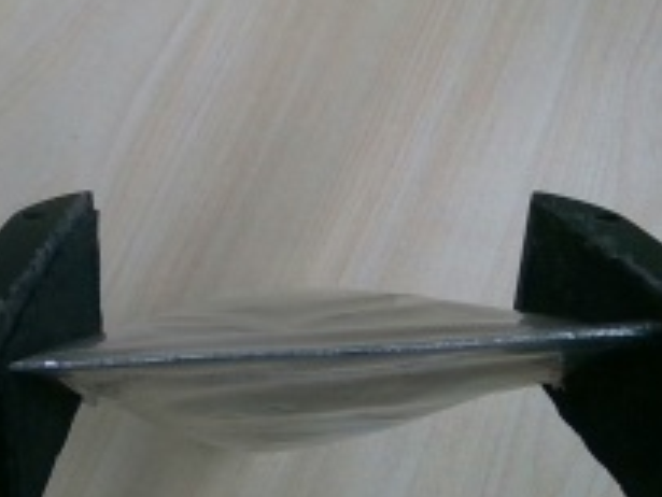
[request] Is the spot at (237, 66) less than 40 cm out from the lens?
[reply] Yes
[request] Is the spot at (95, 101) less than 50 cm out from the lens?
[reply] Yes
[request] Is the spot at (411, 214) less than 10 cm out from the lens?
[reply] No
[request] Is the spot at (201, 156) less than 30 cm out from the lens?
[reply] Yes
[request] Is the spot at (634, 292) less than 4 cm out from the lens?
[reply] No
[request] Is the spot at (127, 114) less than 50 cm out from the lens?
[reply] Yes
